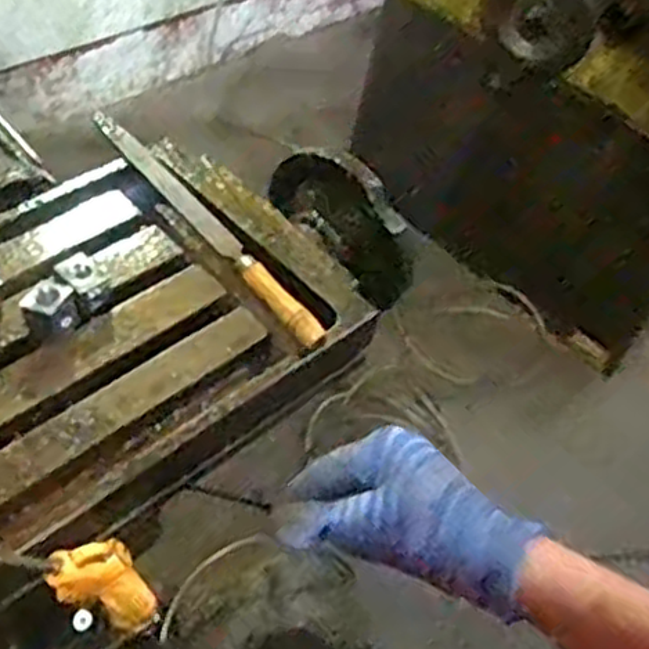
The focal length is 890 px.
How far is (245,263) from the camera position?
632mm

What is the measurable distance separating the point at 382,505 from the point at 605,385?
178.4 centimetres

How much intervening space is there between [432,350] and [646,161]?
669mm

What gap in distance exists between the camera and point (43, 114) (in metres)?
2.012

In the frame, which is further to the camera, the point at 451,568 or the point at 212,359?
the point at 212,359

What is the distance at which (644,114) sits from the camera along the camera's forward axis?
1573 millimetres

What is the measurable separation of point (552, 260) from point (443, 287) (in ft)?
0.778

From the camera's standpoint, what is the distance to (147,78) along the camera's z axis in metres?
2.156

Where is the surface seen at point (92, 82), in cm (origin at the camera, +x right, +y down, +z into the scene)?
(-55.6, -58.0, 203.7)

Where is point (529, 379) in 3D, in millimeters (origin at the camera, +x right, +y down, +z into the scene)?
(461, 119, 2143)

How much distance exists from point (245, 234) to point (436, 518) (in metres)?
0.283

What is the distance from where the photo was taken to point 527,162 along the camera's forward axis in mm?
1837

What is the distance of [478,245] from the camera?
2.063 metres

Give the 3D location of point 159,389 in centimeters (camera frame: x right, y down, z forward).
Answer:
(-10.5, 4.1, 56.1)

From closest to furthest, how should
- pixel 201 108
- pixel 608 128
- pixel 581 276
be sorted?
pixel 608 128
pixel 581 276
pixel 201 108

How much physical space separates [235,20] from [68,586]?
6.441 feet

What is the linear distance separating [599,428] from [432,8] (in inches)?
40.83

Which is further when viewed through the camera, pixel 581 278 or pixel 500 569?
pixel 581 278

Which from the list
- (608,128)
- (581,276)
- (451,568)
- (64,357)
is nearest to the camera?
(451,568)

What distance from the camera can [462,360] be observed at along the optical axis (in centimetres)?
210.9

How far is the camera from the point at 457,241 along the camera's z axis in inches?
82.11

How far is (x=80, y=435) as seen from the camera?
1.749ft
